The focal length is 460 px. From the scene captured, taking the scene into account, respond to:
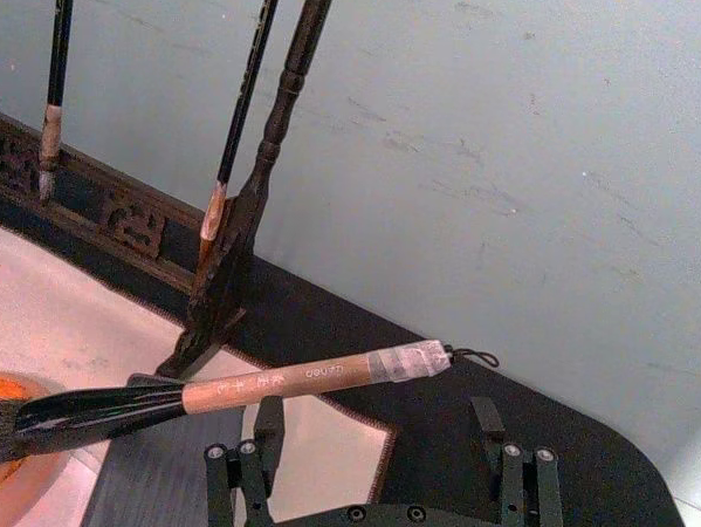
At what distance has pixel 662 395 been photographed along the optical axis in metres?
0.427

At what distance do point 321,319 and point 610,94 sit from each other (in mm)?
304

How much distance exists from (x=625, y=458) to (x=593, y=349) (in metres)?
0.097

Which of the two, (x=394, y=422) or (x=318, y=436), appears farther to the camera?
(x=394, y=422)

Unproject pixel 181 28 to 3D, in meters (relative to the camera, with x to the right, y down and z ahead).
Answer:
(-0.160, -0.223, 0.437)

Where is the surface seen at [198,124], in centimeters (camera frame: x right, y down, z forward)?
(-15.4, -14.1, 46.7)

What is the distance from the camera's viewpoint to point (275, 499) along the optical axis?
25.9 cm

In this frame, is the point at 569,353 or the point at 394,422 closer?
the point at 394,422

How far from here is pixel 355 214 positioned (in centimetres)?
45.3

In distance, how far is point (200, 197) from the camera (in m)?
0.495

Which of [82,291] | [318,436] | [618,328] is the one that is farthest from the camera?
[618,328]

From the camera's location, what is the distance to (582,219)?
1.295 ft

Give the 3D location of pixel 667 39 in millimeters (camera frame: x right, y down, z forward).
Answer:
(233, -165, 334)

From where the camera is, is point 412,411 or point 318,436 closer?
point 318,436

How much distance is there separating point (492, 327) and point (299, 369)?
0.303 meters

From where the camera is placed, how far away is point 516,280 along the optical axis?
0.430 metres

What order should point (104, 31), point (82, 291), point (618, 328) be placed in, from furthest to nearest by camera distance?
1. point (104, 31)
2. point (618, 328)
3. point (82, 291)

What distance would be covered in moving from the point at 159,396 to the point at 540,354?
368mm

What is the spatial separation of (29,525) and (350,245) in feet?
1.059

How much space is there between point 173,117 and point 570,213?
394 millimetres

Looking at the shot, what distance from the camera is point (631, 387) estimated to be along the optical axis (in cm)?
43.2

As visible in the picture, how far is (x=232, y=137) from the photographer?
257 mm

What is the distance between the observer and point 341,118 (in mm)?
424
